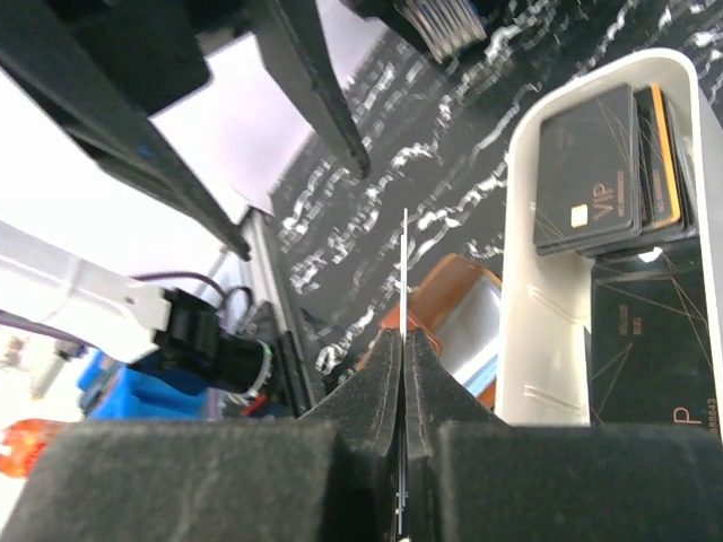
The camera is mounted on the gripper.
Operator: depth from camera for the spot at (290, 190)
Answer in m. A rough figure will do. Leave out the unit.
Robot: 0.73
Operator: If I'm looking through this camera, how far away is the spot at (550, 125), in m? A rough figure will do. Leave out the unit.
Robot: 0.28
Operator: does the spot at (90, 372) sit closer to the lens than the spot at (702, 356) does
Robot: No
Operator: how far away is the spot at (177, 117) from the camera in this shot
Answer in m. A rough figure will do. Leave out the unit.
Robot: 0.69
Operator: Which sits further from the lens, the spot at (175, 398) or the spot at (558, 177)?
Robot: spot at (175, 398)
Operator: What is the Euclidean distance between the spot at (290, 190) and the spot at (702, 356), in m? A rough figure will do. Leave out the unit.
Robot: 0.61
